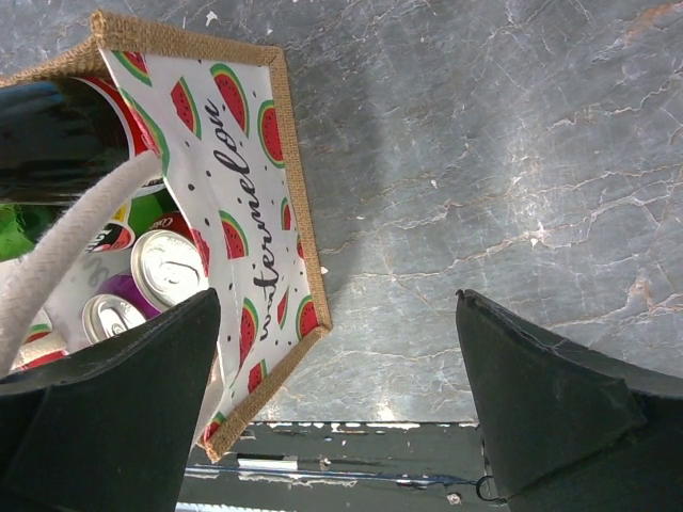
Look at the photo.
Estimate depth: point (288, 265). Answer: It's roughly 0.300 meters from the lens.
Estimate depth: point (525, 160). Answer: It's roughly 0.270 meters from the lens.
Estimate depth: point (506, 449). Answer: It's roughly 0.105 meters from the lens.
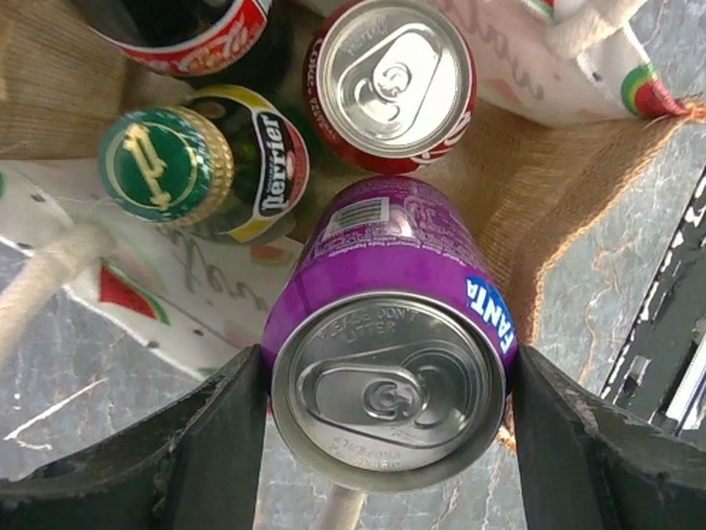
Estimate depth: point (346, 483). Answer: It's roughly 0.136 meters from the lens.
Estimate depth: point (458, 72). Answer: It's roughly 0.191 meters from the lens.
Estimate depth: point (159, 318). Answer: It's roughly 0.183 meters from the lens.
